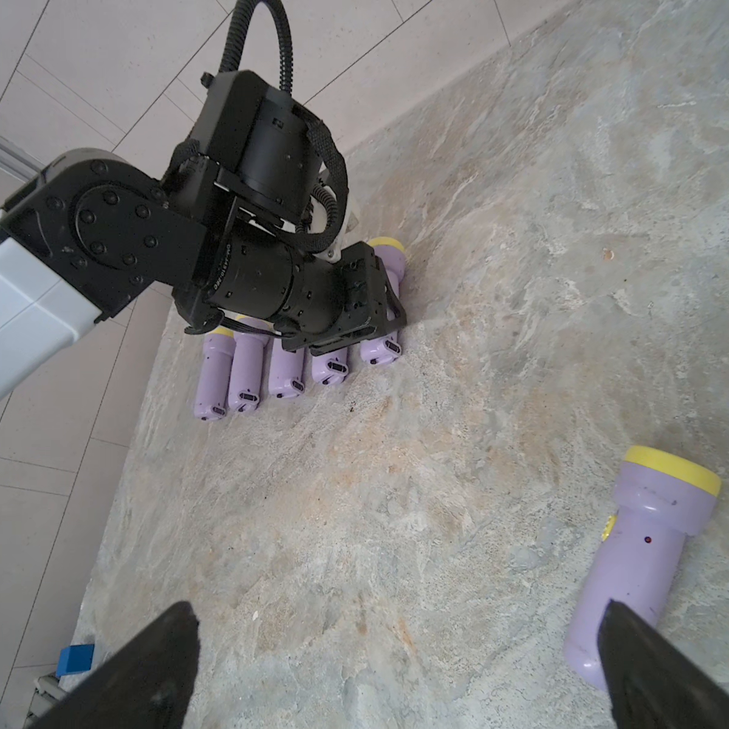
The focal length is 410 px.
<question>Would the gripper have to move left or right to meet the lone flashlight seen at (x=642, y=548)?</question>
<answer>That's right.</answer>
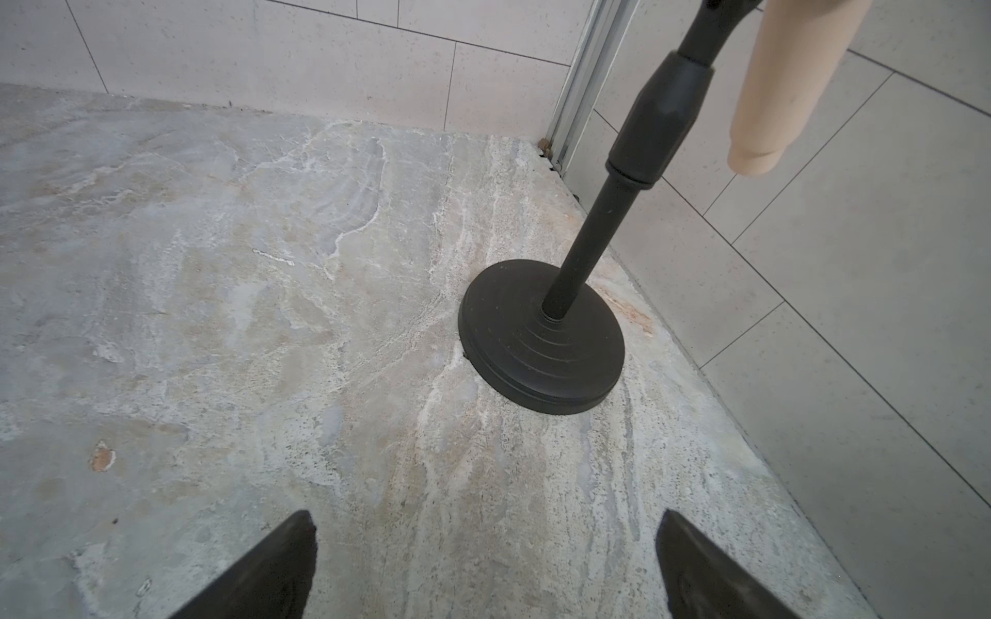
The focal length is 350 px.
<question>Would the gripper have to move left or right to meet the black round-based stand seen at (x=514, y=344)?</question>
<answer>That's right.</answer>
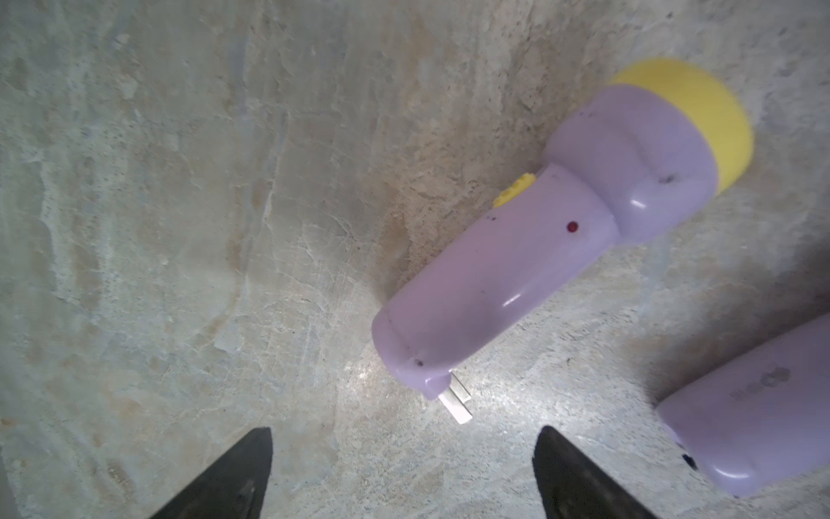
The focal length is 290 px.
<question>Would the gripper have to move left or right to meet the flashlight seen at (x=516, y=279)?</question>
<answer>That's right.</answer>
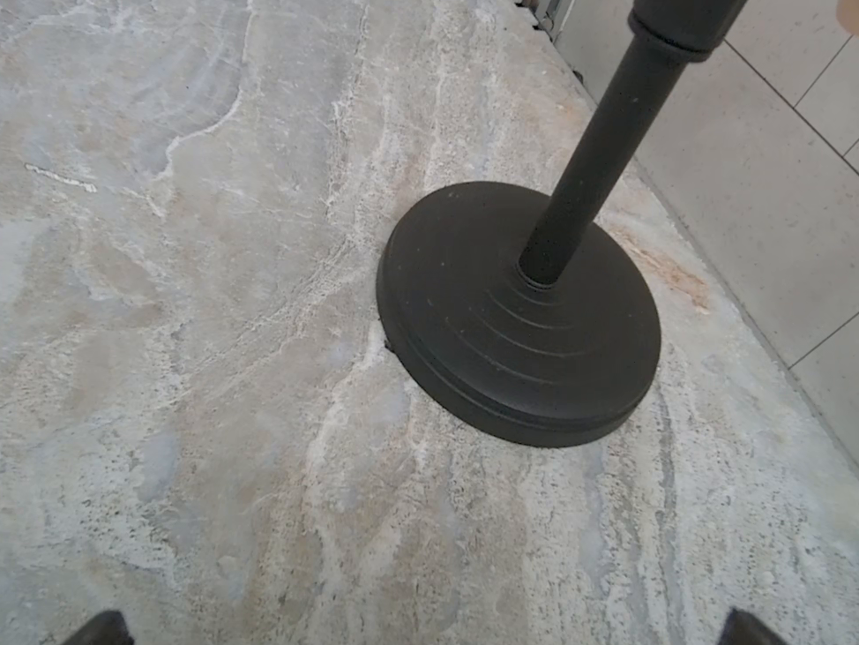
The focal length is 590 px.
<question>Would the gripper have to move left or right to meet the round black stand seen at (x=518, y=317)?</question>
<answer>That's right.</answer>
